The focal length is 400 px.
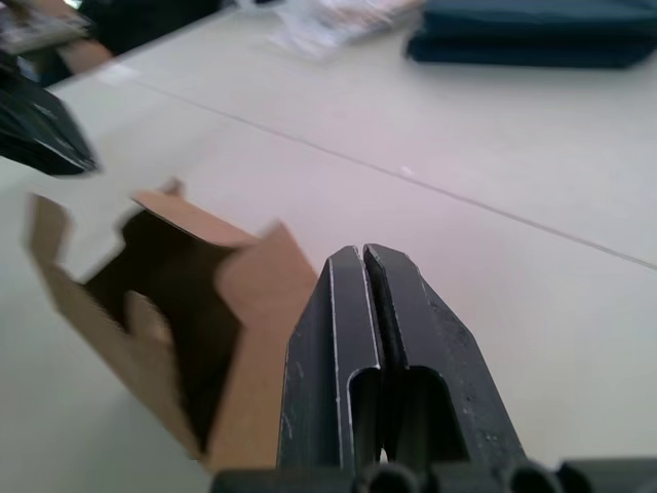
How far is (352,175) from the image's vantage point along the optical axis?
0.315m

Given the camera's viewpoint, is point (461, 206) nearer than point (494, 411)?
No

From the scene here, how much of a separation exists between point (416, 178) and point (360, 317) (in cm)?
25.0

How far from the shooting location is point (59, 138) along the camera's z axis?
18.1 centimetres

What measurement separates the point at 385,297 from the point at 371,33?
0.502 meters

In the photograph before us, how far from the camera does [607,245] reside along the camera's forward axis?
22.6 centimetres

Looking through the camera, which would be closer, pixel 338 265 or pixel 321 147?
pixel 338 265

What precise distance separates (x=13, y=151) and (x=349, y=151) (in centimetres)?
23.0

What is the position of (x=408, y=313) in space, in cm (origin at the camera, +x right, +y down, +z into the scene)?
(1.3, 1.1, 6.6)

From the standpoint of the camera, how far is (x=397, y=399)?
62 millimetres

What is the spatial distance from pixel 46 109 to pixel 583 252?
0.286 m

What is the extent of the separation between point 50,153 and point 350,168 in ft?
0.663

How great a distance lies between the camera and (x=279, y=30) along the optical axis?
55.3 centimetres

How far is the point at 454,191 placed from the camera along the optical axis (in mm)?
283

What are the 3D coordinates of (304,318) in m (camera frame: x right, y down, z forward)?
(-0.004, 0.013, 0.069)

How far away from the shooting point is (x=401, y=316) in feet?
0.214

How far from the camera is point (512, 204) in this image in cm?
26.3

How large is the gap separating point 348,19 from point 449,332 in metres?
0.522

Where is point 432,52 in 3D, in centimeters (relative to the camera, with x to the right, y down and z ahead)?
(10.8, -20.0, 41.6)

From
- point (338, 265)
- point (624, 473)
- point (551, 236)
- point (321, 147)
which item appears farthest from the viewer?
point (321, 147)

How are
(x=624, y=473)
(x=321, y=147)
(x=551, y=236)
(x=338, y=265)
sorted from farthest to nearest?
(x=321, y=147), (x=551, y=236), (x=338, y=265), (x=624, y=473)

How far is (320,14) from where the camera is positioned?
51.4cm

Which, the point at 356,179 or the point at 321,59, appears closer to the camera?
the point at 356,179
